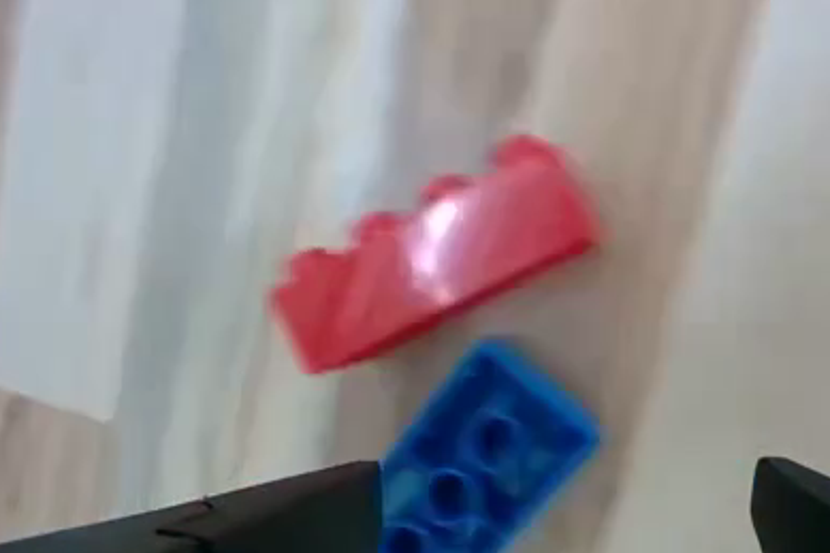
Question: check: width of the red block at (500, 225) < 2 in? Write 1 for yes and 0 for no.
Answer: 1

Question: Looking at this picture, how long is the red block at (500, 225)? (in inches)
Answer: 2.7

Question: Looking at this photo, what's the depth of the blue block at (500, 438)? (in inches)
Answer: 6.0

